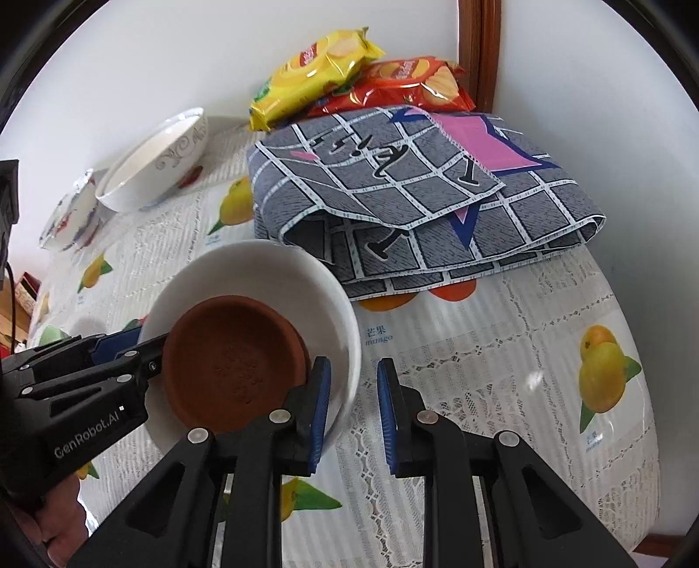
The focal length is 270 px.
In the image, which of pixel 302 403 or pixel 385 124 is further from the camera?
pixel 385 124

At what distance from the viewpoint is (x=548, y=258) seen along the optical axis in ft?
0.560

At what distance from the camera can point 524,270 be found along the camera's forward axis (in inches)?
6.71

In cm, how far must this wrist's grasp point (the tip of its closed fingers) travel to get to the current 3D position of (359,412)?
3.3

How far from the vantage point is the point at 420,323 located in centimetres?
16.5

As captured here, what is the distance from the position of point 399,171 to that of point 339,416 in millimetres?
177

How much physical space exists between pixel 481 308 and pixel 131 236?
39.1 centimetres

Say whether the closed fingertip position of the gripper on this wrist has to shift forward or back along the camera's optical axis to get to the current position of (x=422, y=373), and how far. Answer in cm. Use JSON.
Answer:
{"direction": "forward", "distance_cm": 2.2}

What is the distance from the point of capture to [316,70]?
0.722 ft

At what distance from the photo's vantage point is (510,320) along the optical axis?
0.157 meters

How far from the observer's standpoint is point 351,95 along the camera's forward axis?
0.833ft

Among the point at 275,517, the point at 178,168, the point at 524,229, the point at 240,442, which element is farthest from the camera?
the point at 178,168

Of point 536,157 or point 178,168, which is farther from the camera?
point 178,168

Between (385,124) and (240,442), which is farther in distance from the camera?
(385,124)

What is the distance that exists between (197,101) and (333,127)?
1.012 ft

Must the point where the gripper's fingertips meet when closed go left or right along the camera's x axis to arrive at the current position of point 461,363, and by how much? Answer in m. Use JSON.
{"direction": "right", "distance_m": 0.063}

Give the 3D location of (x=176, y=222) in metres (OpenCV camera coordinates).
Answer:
(-0.199, -0.084, 0.245)

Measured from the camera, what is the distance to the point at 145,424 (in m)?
0.093

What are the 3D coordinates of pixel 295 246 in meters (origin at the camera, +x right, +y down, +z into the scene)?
(-0.028, -0.024, 0.125)

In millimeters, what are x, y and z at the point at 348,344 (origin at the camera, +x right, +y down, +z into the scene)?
(-2, 18, 106)

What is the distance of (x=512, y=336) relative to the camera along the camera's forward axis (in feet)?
0.499

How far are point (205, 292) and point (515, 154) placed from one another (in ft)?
0.851

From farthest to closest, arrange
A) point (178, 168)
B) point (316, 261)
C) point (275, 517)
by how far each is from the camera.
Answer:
point (178, 168) → point (316, 261) → point (275, 517)

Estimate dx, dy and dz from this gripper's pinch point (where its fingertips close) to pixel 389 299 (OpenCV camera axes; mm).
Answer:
(21, -35, 45)

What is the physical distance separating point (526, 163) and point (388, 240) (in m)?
0.145

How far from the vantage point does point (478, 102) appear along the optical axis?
36.6 centimetres

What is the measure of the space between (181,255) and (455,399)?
0.845ft
